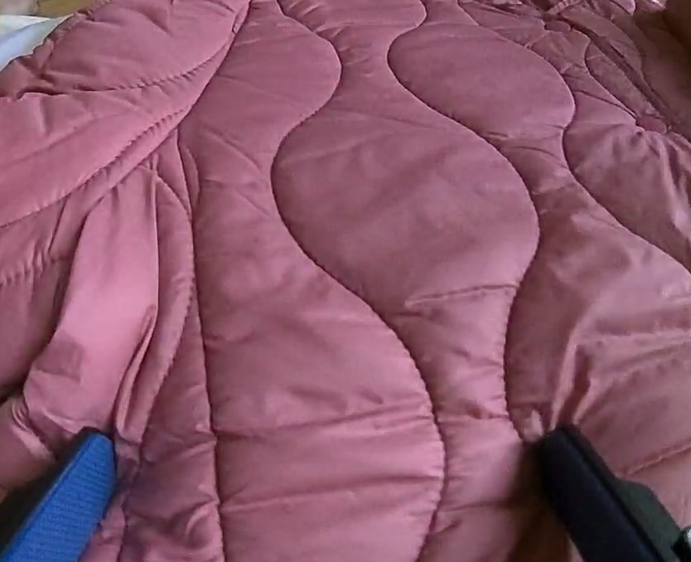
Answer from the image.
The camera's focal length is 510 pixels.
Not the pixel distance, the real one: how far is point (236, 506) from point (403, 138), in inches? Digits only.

4.9

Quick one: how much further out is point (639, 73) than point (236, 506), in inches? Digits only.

4.8

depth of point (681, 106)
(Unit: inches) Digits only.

7.7

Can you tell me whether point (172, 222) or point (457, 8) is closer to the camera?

point (172, 222)

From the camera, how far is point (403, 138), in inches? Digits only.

6.6

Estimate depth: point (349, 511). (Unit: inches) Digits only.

3.6

